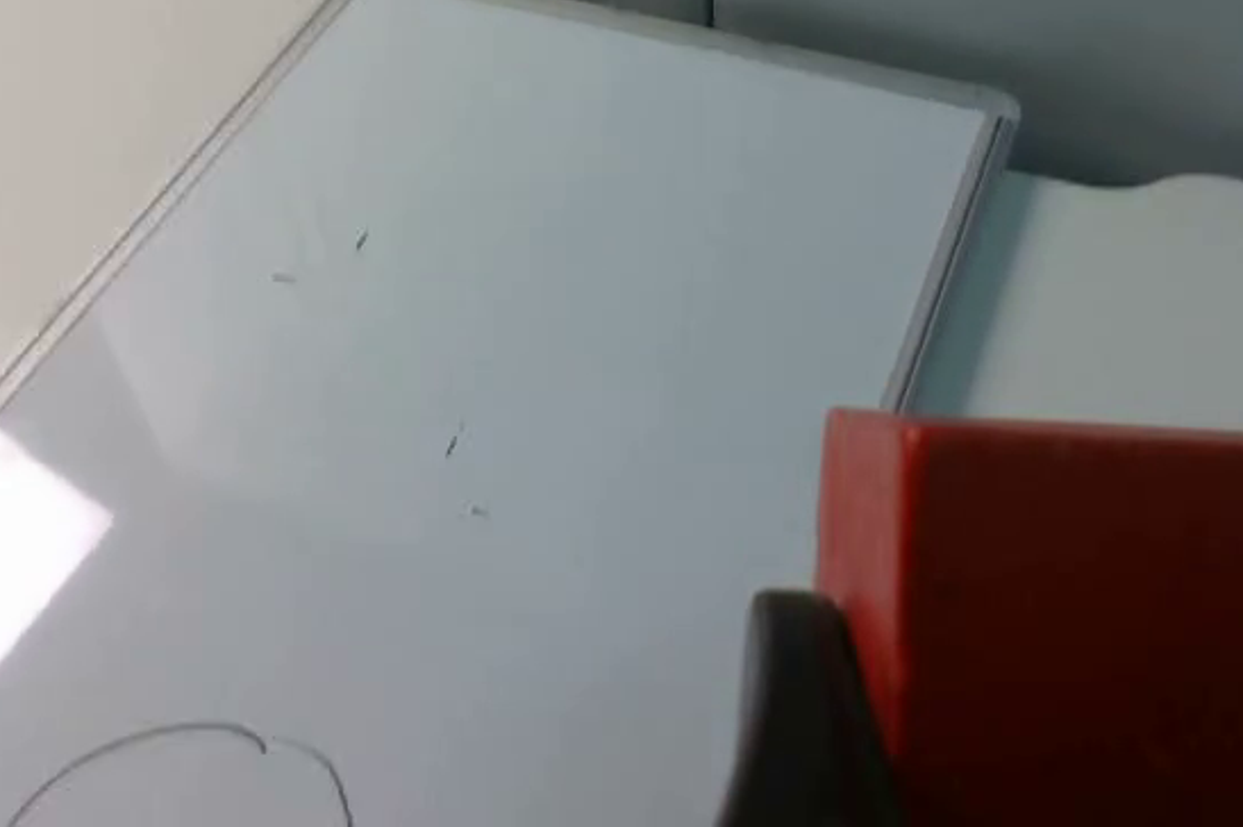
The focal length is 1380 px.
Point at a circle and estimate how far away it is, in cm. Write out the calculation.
Pixel: (182, 771)
Endpoints: (57, 773), (337, 773)
Size in the image = 337 − 57 = 280 px
Physical size ≈ 10.5 cm
Distance from the camera = focal length × physical size ÷ size in the image = 1380 × 10.5 ÷ 280 = 51.8 cm
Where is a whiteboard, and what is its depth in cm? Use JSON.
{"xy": [560, 307], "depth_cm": 64.8}
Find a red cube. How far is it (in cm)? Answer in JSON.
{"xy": [1103, 625], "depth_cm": 9.7}
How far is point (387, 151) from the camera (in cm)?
72.5
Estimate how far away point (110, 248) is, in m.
0.69
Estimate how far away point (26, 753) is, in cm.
52.4
